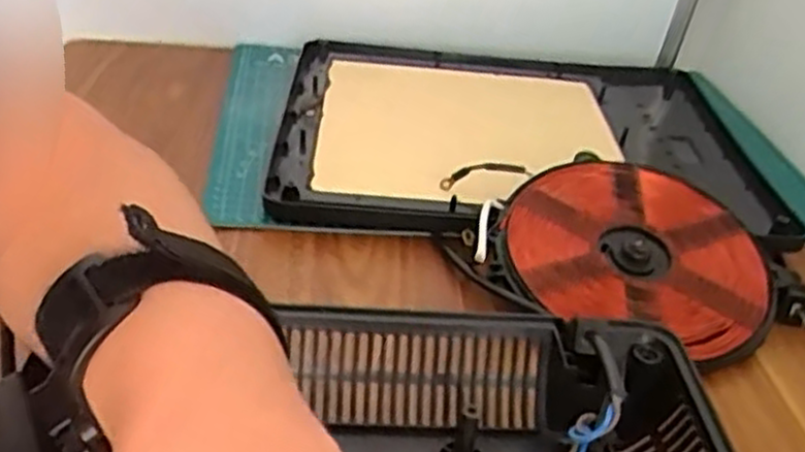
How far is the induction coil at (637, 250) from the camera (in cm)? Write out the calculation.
Endpoints: (500, 222), (773, 313)
Physical size ≈ 16.8 cm
Apparent size = √((773 - 500)² + (313 - 222)²) = 288 px
Focal length ≈ 810 px
Depth = focal length · physical size / apparent size = 810 · 16.8 / 288 = 47.2 cm
